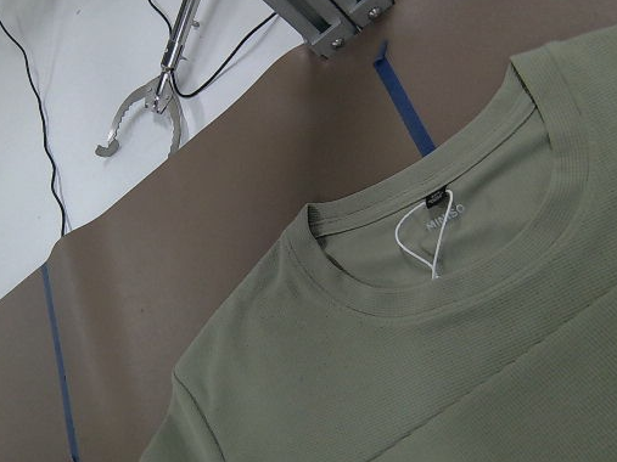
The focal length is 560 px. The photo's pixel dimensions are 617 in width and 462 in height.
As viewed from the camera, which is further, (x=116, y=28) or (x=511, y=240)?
(x=116, y=28)

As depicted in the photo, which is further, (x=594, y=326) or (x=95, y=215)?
(x=95, y=215)

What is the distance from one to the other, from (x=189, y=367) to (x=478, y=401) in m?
0.22

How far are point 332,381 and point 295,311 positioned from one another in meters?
0.06

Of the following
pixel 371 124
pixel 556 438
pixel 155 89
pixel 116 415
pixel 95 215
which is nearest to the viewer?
pixel 556 438

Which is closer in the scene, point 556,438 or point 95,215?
point 556,438

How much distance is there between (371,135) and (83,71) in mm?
578

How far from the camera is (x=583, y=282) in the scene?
306 millimetres

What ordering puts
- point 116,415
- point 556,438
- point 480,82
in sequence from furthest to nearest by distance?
point 116,415 > point 480,82 > point 556,438

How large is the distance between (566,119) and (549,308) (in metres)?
0.11

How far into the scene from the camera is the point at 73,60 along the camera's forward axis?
82.7 cm

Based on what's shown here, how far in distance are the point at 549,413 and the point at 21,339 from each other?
507 mm

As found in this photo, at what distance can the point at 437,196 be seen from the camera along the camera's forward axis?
1.153 ft

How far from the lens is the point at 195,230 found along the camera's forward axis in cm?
46.8

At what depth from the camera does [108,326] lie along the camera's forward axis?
0.50 m

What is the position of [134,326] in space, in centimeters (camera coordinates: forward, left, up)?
(48.4, 15.2, -8.4)

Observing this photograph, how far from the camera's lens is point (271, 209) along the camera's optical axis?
430 mm

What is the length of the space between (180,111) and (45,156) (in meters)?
0.28

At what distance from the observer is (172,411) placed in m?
0.44

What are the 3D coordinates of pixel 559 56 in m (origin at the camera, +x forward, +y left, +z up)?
(0.335, -0.145, 0.101)

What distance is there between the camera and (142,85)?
69.0cm

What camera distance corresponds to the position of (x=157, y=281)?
18.89 inches

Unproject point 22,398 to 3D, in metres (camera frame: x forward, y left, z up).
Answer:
(0.551, 0.288, -0.169)
